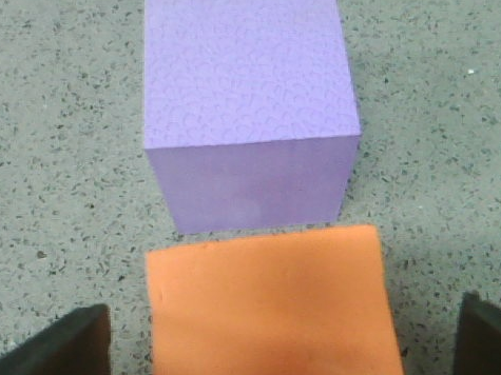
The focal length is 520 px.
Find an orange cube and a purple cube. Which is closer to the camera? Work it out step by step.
Orange cube: pixel (280, 356), depth ≈ 11.7 cm
Purple cube: pixel (248, 105), depth ≈ 14.6 cm
Compare the depths: 11.7 < 14.6
Answer: orange cube
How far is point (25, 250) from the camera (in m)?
0.191
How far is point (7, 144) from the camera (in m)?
0.210
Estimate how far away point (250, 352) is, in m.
0.118
